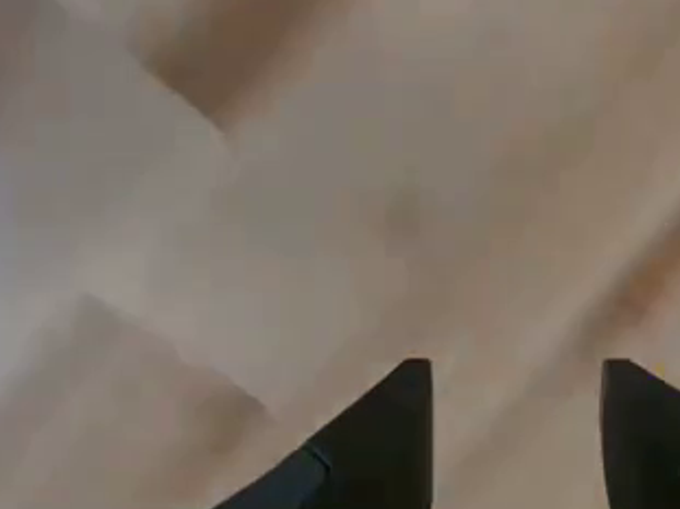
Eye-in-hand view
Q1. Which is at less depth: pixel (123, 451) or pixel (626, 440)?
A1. pixel (626, 440)

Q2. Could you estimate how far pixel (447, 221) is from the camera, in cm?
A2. 15.2

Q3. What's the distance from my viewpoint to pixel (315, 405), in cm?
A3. 16.0

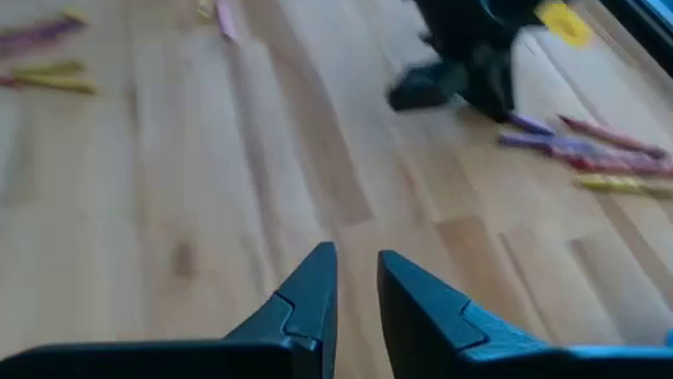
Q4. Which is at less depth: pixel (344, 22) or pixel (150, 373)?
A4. pixel (150, 373)

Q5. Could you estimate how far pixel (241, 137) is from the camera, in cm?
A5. 37.4

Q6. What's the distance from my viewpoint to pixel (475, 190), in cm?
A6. 34.4

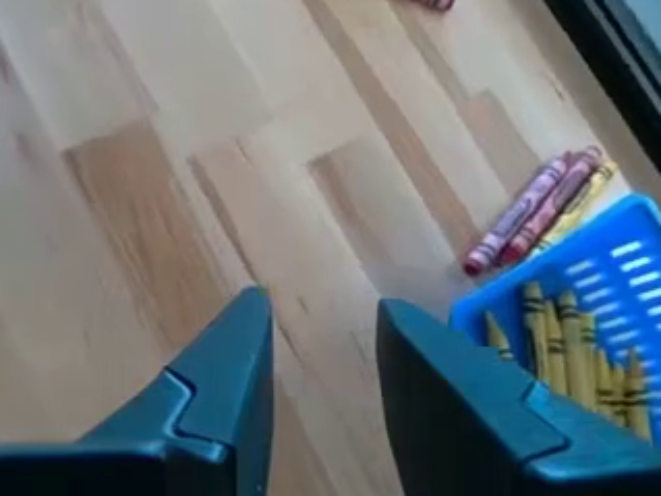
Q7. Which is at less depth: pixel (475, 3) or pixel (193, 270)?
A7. pixel (193, 270)

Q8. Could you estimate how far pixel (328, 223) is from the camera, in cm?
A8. 28.6

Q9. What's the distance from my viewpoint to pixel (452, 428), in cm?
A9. 7.7

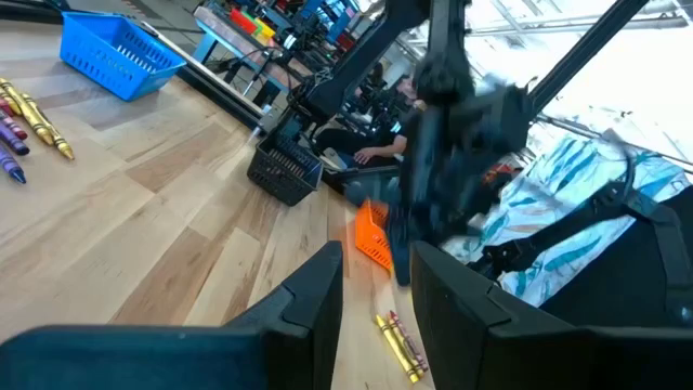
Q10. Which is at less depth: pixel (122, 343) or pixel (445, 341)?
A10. pixel (122, 343)

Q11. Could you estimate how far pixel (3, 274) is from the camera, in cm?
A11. 21.7

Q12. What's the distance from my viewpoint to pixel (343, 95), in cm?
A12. 67.6

